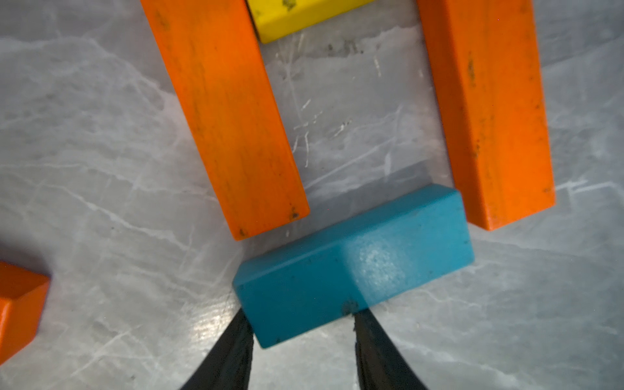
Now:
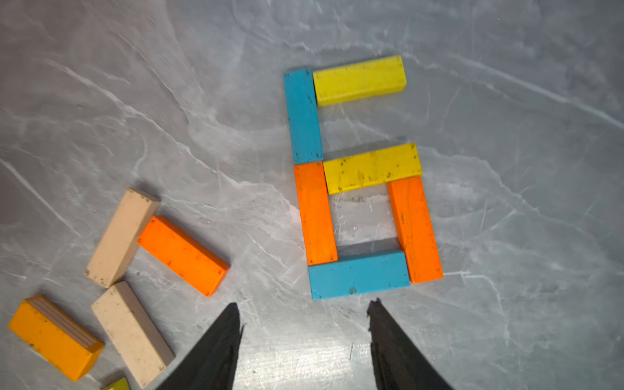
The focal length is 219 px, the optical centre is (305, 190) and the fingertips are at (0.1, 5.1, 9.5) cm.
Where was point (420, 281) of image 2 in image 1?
[505, 223]
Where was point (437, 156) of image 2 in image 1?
out of view
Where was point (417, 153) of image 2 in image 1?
out of view
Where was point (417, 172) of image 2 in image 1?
out of view
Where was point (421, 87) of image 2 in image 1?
out of view
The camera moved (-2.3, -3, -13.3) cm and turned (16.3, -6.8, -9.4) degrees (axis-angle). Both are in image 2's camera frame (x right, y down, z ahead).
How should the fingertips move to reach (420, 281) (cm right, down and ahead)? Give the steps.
In image 1: (505, 223)
Lens distortion: small
Corrected for the turn = (505, 223) rotated by (-16.3, 6.8, 9.4) degrees = (573, 347)
Disparity in x = 573 - 420 = 153 px
Pixels from centre = 573 - 305 = 268 px
Depth = (focal length × move right - pixels from centre × move ahead) / disparity = (219 × (-2.3) - 268 × (-13.3)) / 153 = (-503.7 - (-3564.4)) / 153 = 3060.7 / 153 = 20.0 cm
Right of the camera ≈ 10.5 cm
Down from the camera ≈ 7.8 cm
Offset = (right, down, depth) - fingertips = (10.5, 7.8, 20.0) - (0.1, 5.1, 9.5) = (10.4, 2.7, 10.5) cm
Between the fingers? no
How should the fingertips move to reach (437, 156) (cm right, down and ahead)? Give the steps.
In image 1: out of view, so can't triangulate
Depth by eye ≈ 22.5 cm
Right of the camera ≈ 13.6 cm
Down from the camera ≈ -3.2 cm
Offset = (right, down, depth) - fingertips = (13.6, -3.2, 22.5) - (0.1, 5.1, 9.5) = (13.5, -8.3, 13.0) cm
Between the fingers? no
